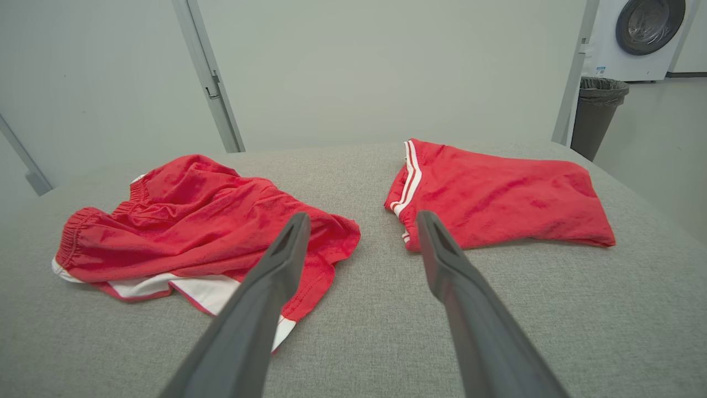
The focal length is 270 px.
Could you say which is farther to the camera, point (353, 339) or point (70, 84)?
point (70, 84)

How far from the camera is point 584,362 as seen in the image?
0.567ft

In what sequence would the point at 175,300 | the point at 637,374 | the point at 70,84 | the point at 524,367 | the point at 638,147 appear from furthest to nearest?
the point at 638,147
the point at 70,84
the point at 175,300
the point at 637,374
the point at 524,367

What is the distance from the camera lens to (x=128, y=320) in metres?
0.238

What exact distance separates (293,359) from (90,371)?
0.583ft

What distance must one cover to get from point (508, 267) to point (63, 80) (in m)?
1.294

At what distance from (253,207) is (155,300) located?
0.127 meters

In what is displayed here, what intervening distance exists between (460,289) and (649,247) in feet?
0.990

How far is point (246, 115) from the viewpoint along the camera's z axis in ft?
2.689

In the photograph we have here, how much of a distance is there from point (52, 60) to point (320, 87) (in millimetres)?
863

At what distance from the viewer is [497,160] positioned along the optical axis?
0.340 metres

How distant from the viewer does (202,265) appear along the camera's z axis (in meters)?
0.240

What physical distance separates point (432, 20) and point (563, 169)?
1.647ft

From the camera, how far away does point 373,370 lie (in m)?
0.190

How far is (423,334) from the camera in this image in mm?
201

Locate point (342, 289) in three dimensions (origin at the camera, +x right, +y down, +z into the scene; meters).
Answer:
(-0.008, 0.078, 0.234)

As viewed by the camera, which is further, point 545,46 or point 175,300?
point 545,46

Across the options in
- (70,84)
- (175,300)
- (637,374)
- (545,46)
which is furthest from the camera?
(70,84)

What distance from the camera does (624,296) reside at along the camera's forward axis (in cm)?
20.4

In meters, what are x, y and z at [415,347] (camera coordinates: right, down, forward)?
(0.046, 0.108, 0.196)

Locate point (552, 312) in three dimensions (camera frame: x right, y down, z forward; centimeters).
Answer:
(15.1, 8.5, 20.0)

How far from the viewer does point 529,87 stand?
0.663 m

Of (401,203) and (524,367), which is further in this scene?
(401,203)
